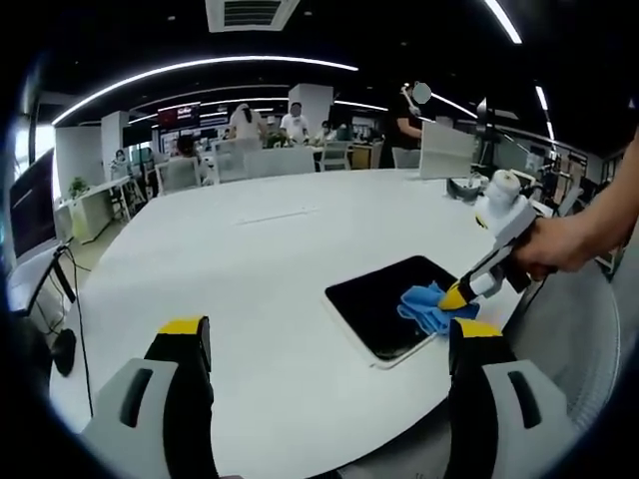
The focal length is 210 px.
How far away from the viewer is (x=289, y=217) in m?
0.646

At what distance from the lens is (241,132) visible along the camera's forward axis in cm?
207.9

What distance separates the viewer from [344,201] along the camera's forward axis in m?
0.780

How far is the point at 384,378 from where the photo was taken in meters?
0.201

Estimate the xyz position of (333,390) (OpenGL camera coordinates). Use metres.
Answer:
(0.007, -0.173, -0.191)

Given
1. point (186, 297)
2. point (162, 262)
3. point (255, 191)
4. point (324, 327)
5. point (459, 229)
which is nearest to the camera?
point (324, 327)

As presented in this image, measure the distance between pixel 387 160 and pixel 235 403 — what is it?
1922 mm

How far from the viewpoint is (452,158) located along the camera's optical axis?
48.31 inches

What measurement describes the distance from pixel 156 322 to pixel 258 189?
32.12 inches

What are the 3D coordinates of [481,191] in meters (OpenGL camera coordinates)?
(0.841, 0.248, -0.909)

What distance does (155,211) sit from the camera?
0.767 m

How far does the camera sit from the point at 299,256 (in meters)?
0.442

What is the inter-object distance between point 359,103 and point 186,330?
5972 millimetres

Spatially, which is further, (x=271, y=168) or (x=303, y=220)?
(x=271, y=168)

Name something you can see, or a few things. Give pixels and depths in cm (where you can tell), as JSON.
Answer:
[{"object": "mirror", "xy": [379, 300]}, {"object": "blue cloth", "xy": [430, 306], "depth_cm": 26.8}, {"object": "white table", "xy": [250, 258], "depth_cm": 43.4}]

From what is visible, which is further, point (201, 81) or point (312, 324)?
point (201, 81)

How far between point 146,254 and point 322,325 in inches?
20.79

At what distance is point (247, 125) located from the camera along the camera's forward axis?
2066 millimetres
